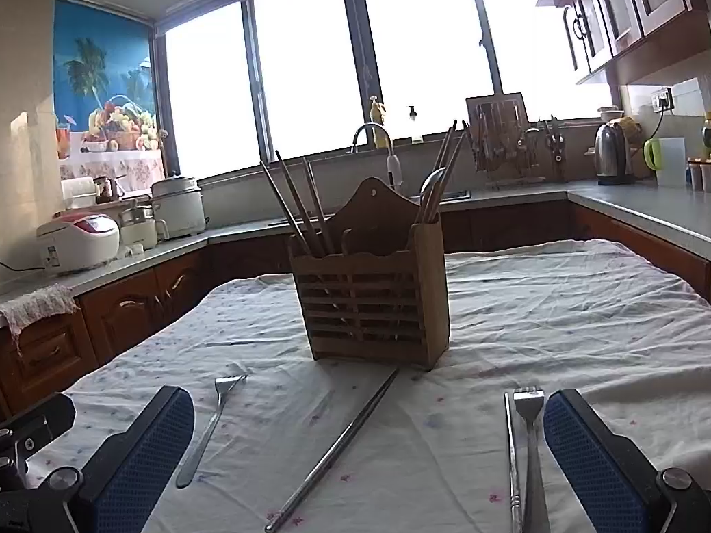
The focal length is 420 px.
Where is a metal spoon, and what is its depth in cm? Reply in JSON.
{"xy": [226, 382], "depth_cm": 40.0}
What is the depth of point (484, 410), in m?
0.309
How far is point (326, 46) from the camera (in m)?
2.119
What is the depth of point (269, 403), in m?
0.373
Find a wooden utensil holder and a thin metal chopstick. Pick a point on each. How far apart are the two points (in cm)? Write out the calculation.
Wooden utensil holder: pixel (366, 305), depth ≈ 41.5 cm
Thin metal chopstick: pixel (340, 444), depth ≈ 29.5 cm
Gap in the image plane ≈ 9.6 cm
Depth gap = 41.5 - 29.5 = 12.0 cm
Total distance = sqrt(gap in the image plane^2 + depth gap^2) = sqrt(9.6^2 + 12.0^2) = 15.4 cm
